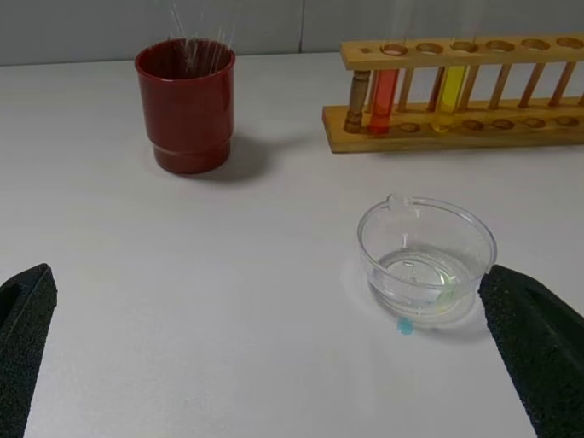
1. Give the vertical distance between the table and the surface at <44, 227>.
0.0 cm
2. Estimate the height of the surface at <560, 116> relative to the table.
1.5 cm
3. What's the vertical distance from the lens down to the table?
28.6 cm
